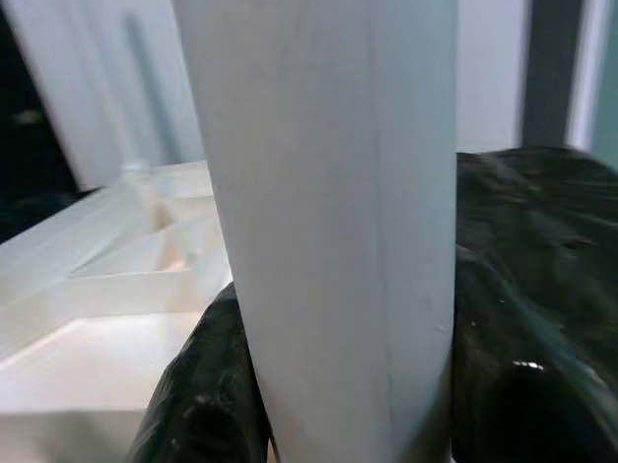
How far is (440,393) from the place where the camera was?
0.205ft

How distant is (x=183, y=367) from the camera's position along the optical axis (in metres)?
0.060

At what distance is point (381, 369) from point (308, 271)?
18 millimetres

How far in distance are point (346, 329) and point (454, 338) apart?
0.063 ft

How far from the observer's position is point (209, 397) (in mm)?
56

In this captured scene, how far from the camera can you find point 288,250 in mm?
55

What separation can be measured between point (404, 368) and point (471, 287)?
0.058 feet

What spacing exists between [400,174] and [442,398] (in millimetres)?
36

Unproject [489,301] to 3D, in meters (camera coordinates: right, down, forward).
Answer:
(0.028, 0.011, 0.061)

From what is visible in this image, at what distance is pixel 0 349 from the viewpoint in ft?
0.946

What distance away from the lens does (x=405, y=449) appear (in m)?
0.062

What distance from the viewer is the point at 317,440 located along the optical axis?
6.3 centimetres

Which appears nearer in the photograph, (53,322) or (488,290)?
(488,290)

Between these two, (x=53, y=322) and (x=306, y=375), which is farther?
(x=53, y=322)

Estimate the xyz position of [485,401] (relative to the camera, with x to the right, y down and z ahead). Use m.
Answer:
(0.025, 0.024, 0.057)

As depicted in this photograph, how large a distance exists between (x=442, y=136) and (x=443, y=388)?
39 mm

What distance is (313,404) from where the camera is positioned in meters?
0.061

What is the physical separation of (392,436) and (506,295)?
0.092 ft

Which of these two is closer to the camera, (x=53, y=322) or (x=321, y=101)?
(x=321, y=101)

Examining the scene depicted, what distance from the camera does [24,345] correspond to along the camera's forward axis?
296mm

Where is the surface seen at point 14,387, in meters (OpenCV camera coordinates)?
(-0.187, 0.099, 0.254)
